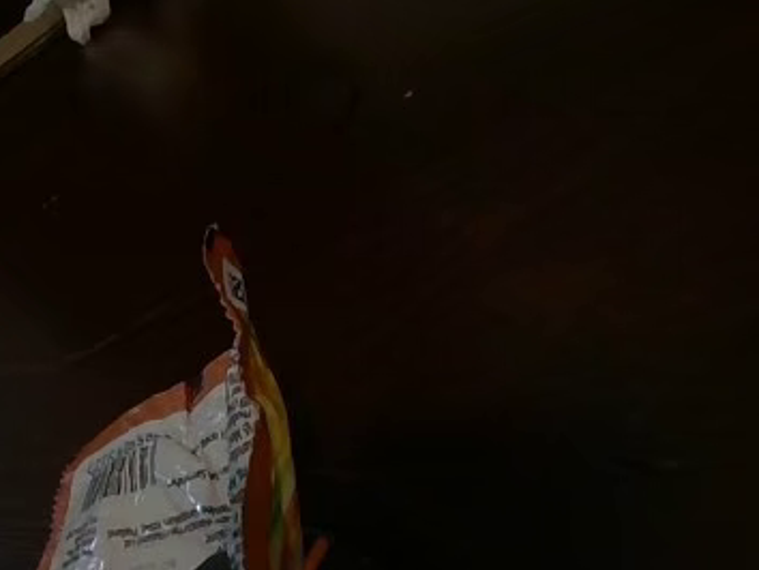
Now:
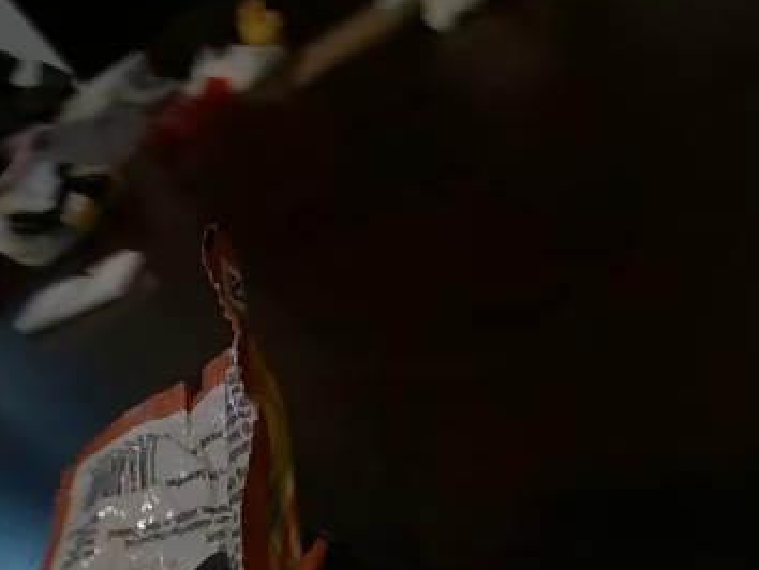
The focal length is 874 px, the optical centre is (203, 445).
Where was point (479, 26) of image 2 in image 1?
[111, 39]
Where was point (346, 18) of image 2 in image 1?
[7, 29]
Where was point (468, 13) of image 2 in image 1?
[98, 27]
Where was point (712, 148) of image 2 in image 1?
[259, 147]
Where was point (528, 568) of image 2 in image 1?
hidden
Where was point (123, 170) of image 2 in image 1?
out of view
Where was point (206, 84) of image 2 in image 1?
out of view
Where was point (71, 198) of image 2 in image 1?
out of view
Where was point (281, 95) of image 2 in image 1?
out of view
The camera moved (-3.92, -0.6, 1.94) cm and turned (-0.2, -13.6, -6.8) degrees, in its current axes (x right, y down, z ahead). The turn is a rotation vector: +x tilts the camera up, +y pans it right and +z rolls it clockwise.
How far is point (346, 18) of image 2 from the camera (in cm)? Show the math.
In image 1: (7, 29)
Lens distortion: small
Corrected for the turn = (7, 29) rotated by (0.2, 13.6, 6.8) degrees = (267, 25)
Disparity in x = 267 - 346 = -79 px
Pixels from centre = 267 - 203 = 64 px
Depth = (focal length · move right - pixels from centre · move ahead) / disparity = (874 · (-3.92) - 64 · 1.94) / (-79) = (-3426.08 - 124.16) / (-79) = -3550.24 / (-79) = 44.9 cm
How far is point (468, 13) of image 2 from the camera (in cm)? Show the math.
In image 1: (98, 27)
Lens distortion: small
Corrected for the turn = (98, 27) rotated by (0.2, 13.6, 6.8) degrees = (357, 23)
Disparity in x = 357 - 468 = -111 px
Pixels from centre = 357 - 203 = 154 px
Depth = (focal length · move right - pixels from centre · move ahead) / disparity = (874 · (-3.92) - 154 · 1.94) / (-111) = (-3426.08 - 298.76) / (-111) = -3724.84 / (-111) = 33.6 cm
